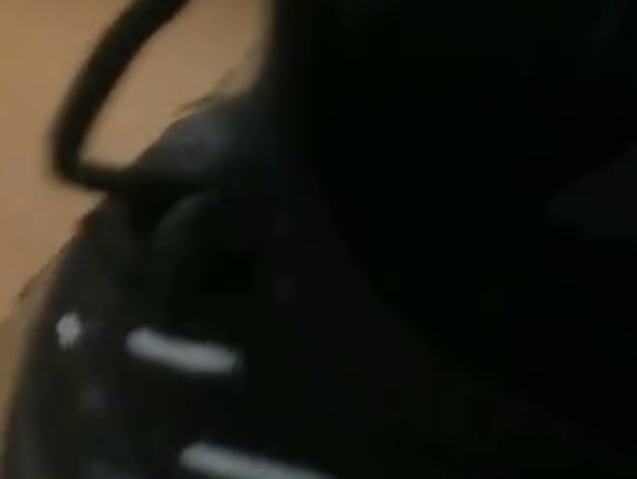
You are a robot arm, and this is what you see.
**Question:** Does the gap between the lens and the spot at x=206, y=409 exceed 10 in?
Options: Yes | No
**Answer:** No

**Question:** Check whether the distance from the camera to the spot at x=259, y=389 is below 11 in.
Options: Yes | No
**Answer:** Yes

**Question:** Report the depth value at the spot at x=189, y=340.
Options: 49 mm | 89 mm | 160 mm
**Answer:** 160 mm

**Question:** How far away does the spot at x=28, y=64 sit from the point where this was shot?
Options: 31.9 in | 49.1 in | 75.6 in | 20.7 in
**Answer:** 20.7 in

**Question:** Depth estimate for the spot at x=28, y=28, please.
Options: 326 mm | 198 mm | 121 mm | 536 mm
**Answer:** 536 mm

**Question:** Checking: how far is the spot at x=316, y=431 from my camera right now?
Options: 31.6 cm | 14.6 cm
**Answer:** 14.6 cm

